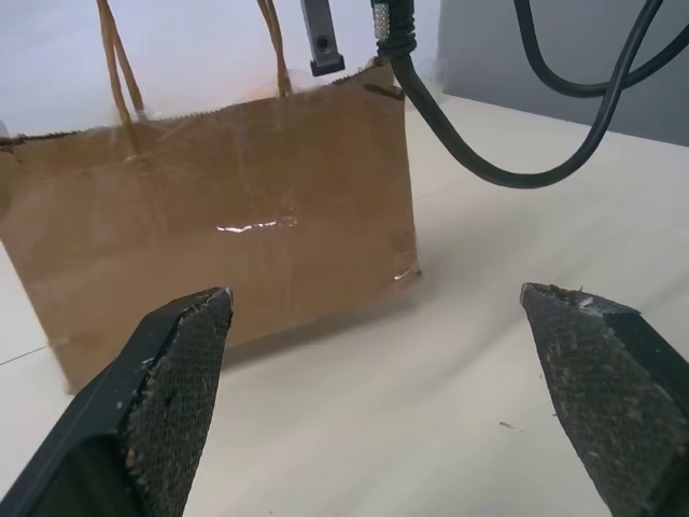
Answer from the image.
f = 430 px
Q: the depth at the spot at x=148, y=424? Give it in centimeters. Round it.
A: 6
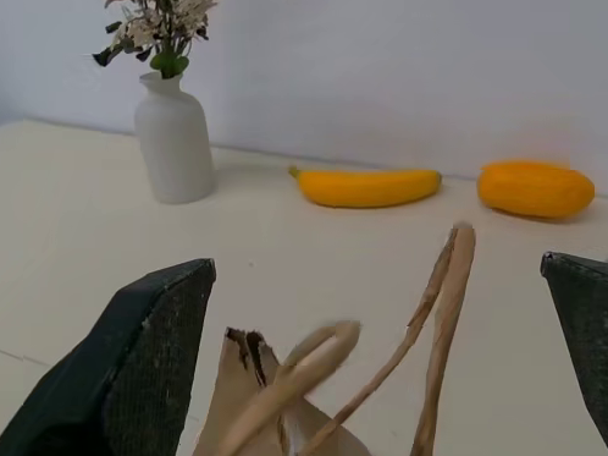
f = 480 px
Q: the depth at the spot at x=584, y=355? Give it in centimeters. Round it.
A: 8
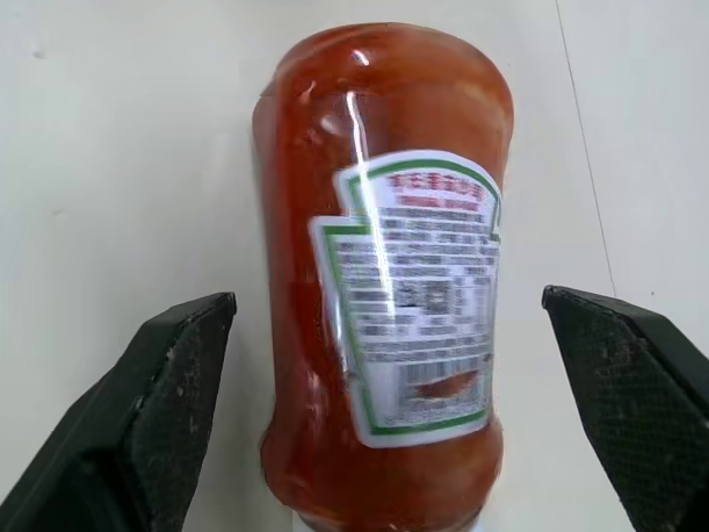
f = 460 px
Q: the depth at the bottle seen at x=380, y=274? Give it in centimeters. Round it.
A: 9
